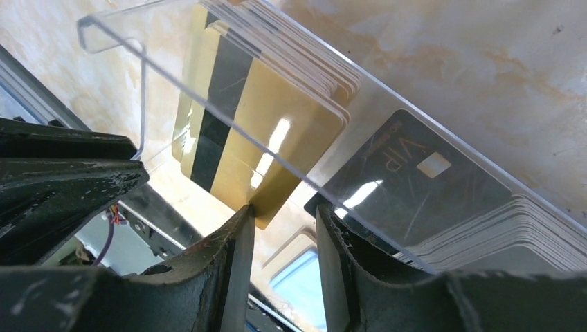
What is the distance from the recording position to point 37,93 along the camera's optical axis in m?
0.39

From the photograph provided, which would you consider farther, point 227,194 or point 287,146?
point 227,194

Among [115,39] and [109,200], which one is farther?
[115,39]

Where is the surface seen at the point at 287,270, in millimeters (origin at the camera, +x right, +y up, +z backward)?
(-5, -90, -263)

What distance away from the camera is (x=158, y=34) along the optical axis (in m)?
0.20

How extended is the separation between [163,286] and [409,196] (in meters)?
0.13

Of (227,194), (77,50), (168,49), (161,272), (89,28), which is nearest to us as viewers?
(161,272)

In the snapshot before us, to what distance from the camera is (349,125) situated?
14.6 centimetres

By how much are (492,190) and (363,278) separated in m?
0.09

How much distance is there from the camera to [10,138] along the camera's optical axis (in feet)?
0.35

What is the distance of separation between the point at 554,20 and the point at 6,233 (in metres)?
0.20

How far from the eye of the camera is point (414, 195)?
0.14 m

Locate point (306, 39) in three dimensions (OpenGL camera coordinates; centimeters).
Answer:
(0.6, 5.9, -13.7)

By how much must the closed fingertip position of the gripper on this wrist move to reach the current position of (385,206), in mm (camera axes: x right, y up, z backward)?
(52, 0, -7)

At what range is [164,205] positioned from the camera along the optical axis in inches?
13.84

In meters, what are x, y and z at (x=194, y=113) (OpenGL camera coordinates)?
(-0.045, 0.025, -0.136)

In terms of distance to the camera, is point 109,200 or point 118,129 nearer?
point 109,200

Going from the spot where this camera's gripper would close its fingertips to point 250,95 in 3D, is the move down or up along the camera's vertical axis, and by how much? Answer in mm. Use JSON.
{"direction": "up", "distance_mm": 50}

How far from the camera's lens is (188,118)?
0.458 feet

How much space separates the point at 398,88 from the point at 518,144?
50 millimetres

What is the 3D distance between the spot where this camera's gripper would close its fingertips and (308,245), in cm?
8.7

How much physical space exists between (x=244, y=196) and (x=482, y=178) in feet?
0.35

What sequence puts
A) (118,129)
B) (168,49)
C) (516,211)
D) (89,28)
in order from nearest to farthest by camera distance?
1. (516,211)
2. (168,49)
3. (89,28)
4. (118,129)

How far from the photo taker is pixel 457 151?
12.5cm

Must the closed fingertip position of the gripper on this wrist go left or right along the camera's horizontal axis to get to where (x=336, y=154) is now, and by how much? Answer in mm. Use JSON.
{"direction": "right", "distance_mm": 27}

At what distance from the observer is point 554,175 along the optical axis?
0.11 metres

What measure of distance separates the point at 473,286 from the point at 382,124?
112 millimetres
